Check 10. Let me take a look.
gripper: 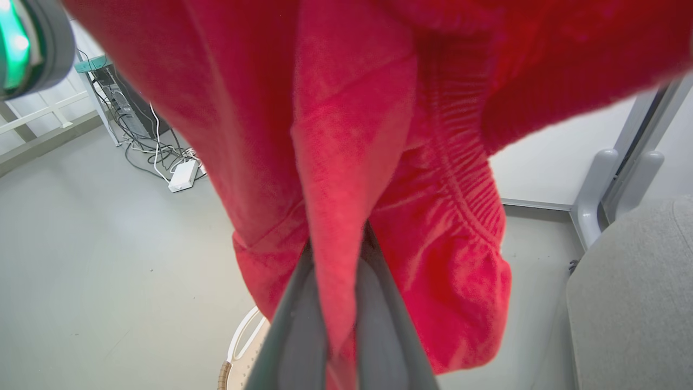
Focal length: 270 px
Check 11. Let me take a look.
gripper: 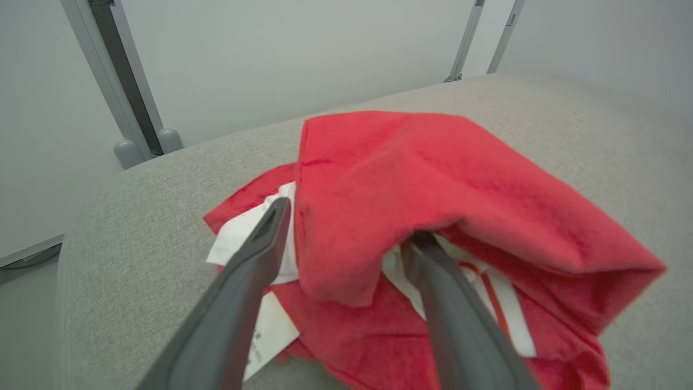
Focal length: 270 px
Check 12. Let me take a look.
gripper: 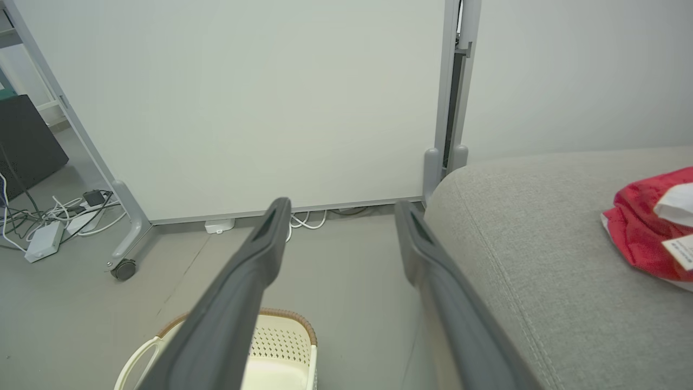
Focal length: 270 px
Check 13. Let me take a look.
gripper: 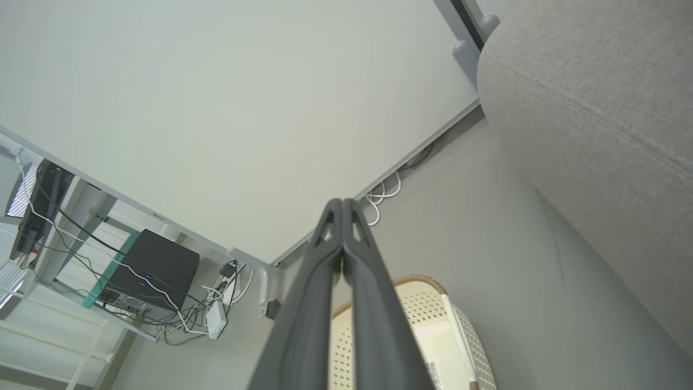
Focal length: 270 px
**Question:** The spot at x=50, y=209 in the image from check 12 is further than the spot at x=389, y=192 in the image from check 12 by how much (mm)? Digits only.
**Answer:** 364

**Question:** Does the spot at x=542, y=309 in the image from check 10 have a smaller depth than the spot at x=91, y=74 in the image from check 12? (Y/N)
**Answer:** Y

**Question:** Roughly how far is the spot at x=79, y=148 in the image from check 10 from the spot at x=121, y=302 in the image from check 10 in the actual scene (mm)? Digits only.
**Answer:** 1736

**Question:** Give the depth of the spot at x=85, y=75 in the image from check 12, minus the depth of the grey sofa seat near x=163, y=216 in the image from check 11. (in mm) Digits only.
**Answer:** 382

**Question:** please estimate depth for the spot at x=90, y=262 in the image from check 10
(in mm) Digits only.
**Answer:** 866

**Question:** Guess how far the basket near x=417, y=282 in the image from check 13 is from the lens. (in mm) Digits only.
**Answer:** 459

